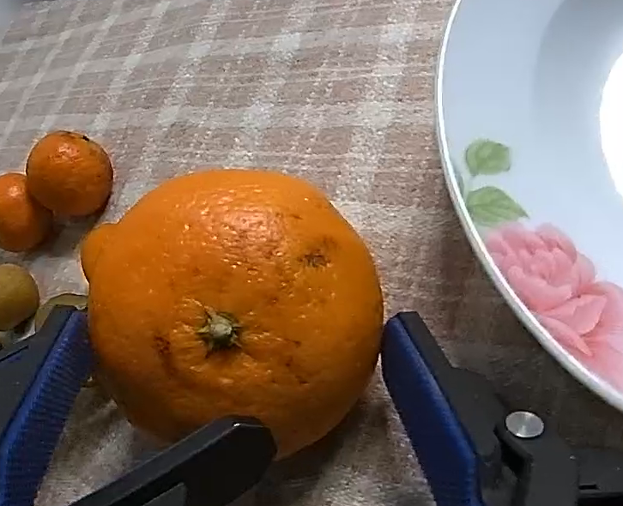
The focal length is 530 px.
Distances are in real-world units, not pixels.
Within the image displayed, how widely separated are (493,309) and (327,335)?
0.051m

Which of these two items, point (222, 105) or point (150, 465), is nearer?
point (150, 465)

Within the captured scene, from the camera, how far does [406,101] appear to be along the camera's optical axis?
0.171 m

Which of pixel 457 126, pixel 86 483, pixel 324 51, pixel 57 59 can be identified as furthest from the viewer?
pixel 57 59

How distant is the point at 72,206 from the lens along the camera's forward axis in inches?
7.95

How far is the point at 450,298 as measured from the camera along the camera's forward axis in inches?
5.49

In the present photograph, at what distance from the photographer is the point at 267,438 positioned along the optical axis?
0.099 m

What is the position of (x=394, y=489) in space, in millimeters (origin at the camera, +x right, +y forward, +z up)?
(22, 124, -60)

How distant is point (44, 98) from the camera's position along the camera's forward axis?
0.921 ft

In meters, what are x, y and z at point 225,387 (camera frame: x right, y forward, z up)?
(-0.017, 0.102, -0.027)

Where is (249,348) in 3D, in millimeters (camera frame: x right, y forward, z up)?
(-12, 103, -19)

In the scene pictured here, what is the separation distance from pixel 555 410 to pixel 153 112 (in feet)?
0.650

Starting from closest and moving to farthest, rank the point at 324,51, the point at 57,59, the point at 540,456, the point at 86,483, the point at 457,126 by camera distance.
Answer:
the point at 540,456 → the point at 457,126 → the point at 86,483 → the point at 324,51 → the point at 57,59

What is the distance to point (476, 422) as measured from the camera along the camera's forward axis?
0.274ft

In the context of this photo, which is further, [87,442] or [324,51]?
[324,51]

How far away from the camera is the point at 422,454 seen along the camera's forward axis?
94 millimetres

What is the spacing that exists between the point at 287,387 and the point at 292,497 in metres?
0.048

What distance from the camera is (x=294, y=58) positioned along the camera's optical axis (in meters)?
0.201

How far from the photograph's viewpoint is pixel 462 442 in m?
0.080

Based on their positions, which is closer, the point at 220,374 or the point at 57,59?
the point at 220,374

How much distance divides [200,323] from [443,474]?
0.179ft

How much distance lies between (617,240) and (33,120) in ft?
0.980

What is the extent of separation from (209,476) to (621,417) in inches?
3.71
